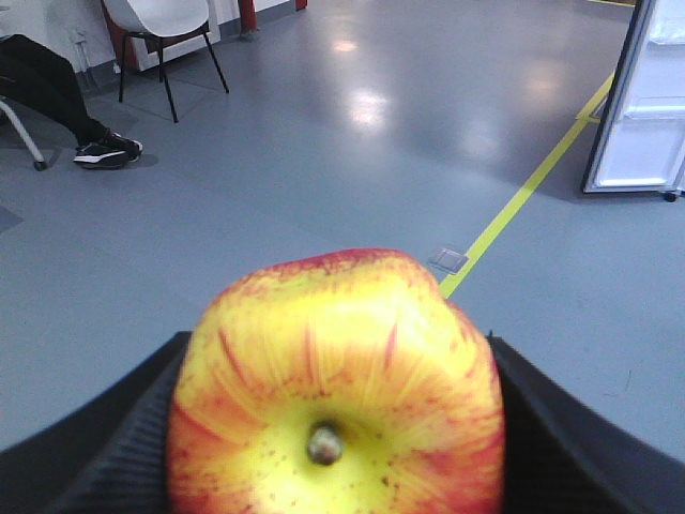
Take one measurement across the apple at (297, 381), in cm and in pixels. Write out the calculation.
Real size ≈ 5.7 cm
Endpoints: (178, 381), (498, 381)
Size in pixels = 498 − 178 = 320 px
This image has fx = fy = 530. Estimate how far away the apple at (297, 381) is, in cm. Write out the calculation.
Depth = focal length × real size / size in pixels = 530 × 5.7 / 320 = 9.4 cm
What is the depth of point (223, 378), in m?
0.091
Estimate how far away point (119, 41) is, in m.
3.272
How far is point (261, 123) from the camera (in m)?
2.903
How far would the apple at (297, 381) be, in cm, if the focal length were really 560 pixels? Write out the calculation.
Depth = focal length × real size / size in pixels = 560 × 5.7 / 320 = 10.0 cm
